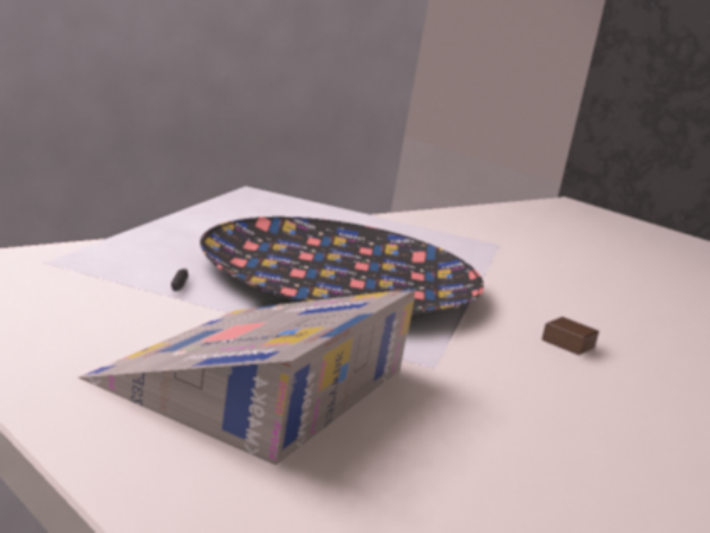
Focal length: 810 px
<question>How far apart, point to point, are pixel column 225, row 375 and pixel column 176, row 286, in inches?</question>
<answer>8.3</answer>
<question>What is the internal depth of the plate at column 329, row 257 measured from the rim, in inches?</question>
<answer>0.5</answer>
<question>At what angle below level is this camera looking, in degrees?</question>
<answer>17</answer>
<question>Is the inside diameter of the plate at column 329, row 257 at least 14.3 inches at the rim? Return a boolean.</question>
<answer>False</answer>
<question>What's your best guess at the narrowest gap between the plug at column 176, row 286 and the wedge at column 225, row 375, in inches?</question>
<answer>1.8</answer>
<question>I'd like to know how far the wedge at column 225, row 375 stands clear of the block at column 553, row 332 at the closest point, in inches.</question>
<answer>6.0</answer>
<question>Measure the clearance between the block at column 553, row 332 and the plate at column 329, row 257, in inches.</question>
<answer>2.3</answer>
